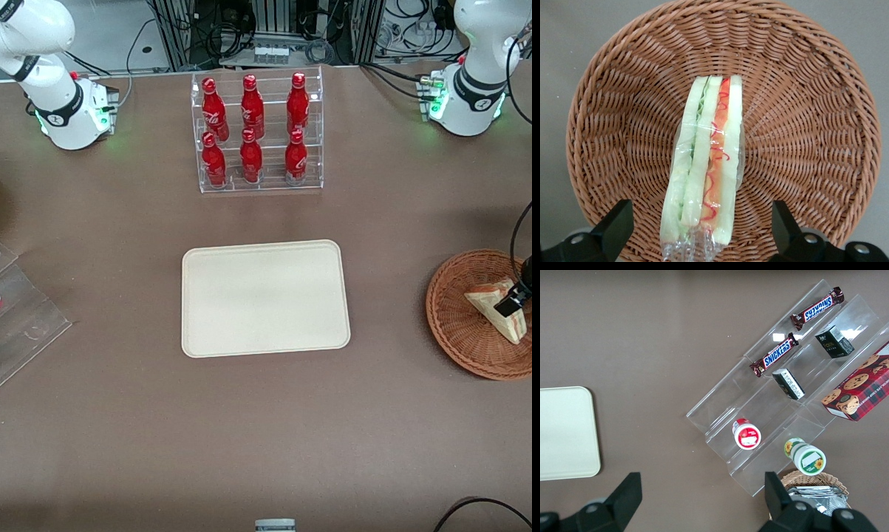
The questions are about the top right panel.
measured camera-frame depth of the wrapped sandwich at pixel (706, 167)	17.6 centimeters
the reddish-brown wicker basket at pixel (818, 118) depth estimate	25.3 centimeters
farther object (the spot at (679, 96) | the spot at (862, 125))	The spot at (679, 96)
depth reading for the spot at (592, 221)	24.1 centimeters
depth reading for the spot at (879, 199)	28.2 centimeters
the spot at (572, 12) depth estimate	25.2 centimeters
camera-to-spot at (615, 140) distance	25.8 centimeters
